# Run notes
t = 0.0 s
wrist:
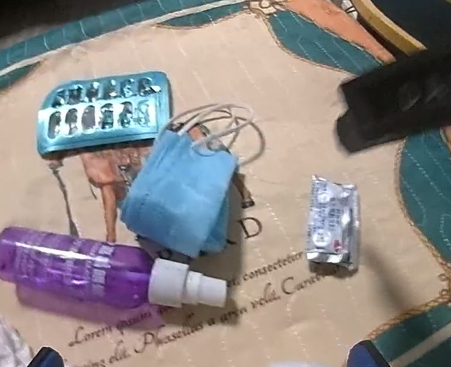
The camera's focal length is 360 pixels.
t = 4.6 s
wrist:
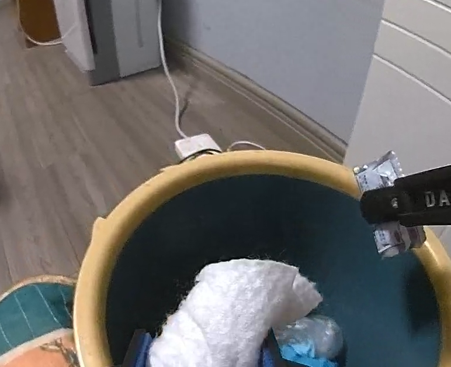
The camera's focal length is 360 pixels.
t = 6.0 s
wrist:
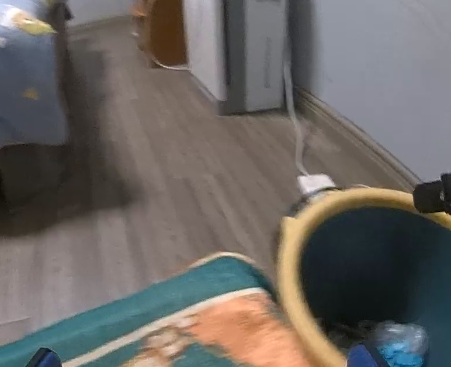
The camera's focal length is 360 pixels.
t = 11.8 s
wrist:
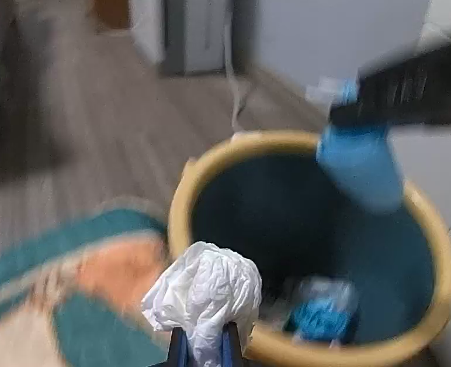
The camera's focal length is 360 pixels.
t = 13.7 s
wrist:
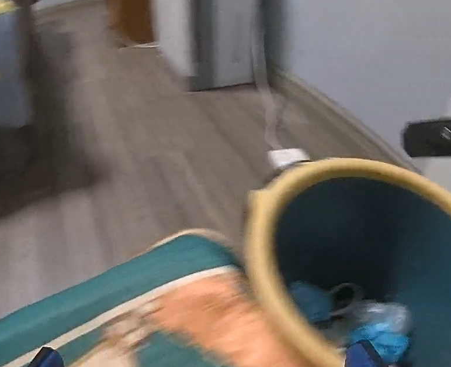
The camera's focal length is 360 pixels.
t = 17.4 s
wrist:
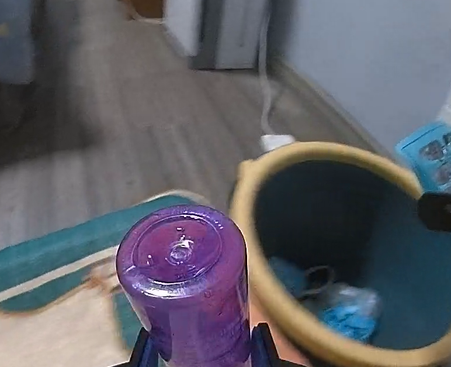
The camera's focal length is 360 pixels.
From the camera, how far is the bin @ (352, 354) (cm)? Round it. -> 21 cm.
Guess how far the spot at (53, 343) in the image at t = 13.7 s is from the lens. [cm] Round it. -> 22 cm.
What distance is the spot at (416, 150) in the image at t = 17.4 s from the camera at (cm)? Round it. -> 17 cm.
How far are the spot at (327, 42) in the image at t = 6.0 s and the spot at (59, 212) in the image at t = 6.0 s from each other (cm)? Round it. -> 86 cm.
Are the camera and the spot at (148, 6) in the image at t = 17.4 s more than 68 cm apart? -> Yes.
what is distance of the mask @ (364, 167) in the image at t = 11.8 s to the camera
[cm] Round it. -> 18 cm.
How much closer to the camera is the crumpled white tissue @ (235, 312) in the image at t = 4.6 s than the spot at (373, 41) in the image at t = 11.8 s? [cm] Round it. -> 55 cm.
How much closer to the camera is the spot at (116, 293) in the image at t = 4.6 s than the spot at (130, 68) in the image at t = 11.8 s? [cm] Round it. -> 96 cm.
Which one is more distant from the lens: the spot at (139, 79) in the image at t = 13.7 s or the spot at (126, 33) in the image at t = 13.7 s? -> The spot at (126, 33) in the image at t = 13.7 s.
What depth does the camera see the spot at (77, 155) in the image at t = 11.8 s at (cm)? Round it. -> 78 cm.
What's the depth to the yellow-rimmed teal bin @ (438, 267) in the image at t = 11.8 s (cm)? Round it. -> 27 cm.
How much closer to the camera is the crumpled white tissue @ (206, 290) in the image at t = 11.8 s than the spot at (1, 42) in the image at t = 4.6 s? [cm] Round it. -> 136 cm.
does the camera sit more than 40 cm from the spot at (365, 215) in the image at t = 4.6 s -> No.
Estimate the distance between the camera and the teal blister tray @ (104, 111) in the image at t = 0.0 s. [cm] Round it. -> 24 cm.
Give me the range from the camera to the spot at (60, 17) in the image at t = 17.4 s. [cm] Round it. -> 155 cm.
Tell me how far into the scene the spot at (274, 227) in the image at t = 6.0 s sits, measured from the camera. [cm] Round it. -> 73 cm.
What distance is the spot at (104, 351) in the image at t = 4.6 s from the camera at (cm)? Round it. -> 17 cm.
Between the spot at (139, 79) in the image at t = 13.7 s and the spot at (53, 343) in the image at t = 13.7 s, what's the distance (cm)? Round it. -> 112 cm.
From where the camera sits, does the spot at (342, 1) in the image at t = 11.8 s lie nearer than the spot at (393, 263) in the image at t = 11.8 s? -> No.
